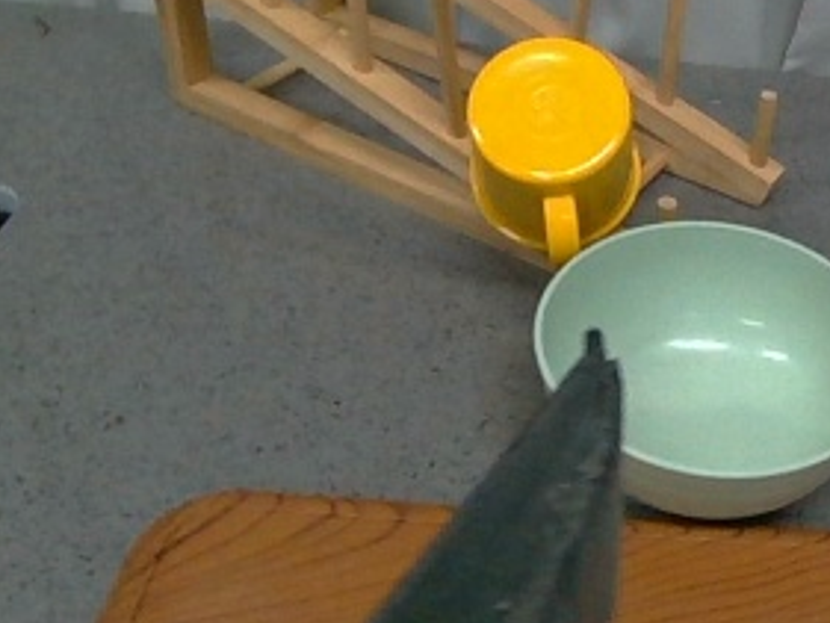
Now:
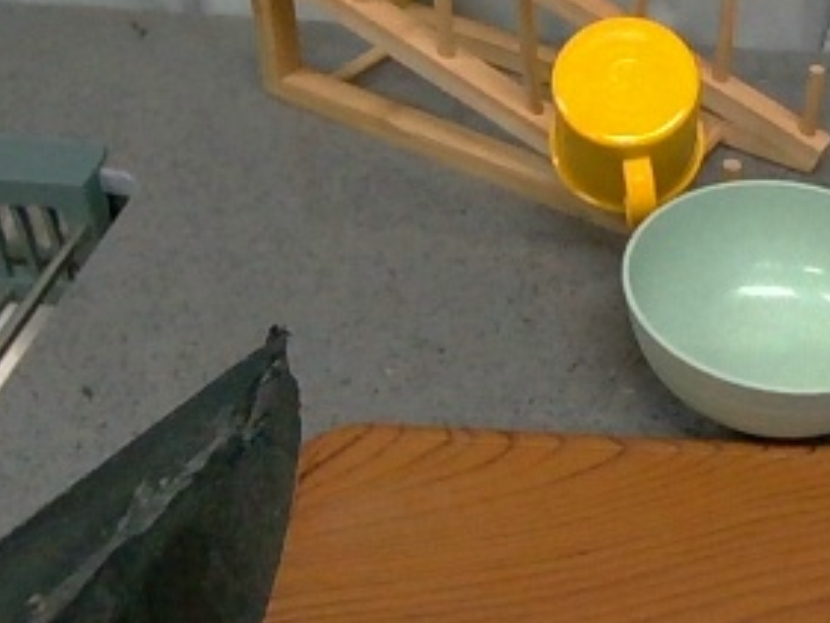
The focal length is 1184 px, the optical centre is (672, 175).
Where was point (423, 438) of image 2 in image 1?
[302, 510]
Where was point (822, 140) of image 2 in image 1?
[773, 170]
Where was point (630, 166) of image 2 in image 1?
[552, 205]
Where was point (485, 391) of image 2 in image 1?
[380, 453]
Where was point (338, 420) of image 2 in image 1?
[211, 484]
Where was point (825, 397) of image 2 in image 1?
[752, 480]
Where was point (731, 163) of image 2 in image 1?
[666, 201]
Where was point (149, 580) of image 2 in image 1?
on the gripper
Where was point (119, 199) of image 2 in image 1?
[0, 215]
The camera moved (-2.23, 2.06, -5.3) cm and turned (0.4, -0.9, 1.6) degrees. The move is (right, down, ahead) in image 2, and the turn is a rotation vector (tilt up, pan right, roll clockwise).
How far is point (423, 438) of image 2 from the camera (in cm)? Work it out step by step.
Match in image 1: (302, 510)
Lens distortion: small
With the camera's turn undone = (302, 510) rotated by (-0.4, 0.9, -1.6) degrees = (331, 527)
Disparity in x = 331 - 423 = -92 px
Pixels from centre = 331 - 672 = -341 px
Depth = (focal length * move right - pixels from centre * move ahead) / disparity = (1184 * (-2.23) - (-341) * (-5.3)) / (-92) = (-2640.32 - 1807.3) / (-92) = -4447.62 / (-92) = 48.3 cm
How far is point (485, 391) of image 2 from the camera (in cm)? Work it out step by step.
Match in image 1: (380, 453)
Lens distortion: small
With the camera's turn undone = (380, 453) rotated by (-0.4, 0.9, -1.6) degrees = (407, 468)
Disparity in x = 407 - 485 = -78 px
Pixels from centre = 407 - 672 = -265 px
Depth = (focal length * move right - pixels from centre * move ahead) / disparity = (1184 * (-2.23) - (-265) * (-5.3)) / (-78) = (-2640.32 - 1404.5) / (-78) = -4044.82 / (-78) = 51.9 cm
